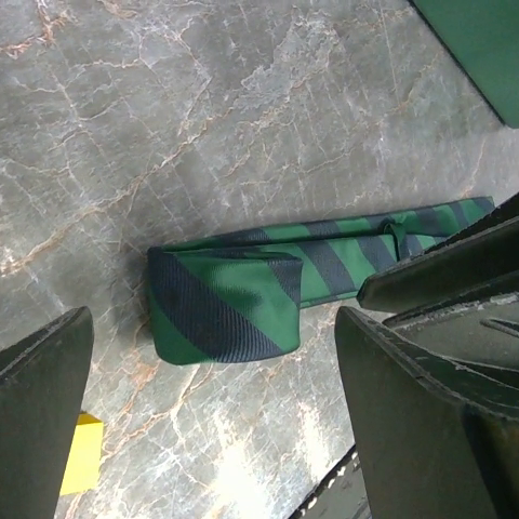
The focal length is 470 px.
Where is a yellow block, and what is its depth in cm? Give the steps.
Position in the image: (79, 480)
Edges: (77, 492), (95, 418)
Size in pixels = √((95 − 77)² + (492 − 418)²) = 76 px
Real size ≈ 2.7 cm
Distance = focal length × real size / size in pixels = 470 × 2.7 / 76 = 16.7 cm
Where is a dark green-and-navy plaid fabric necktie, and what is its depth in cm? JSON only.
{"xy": [236, 280], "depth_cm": 17.7}
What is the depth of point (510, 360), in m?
0.171
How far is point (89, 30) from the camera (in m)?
0.182
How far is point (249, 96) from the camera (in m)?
0.242
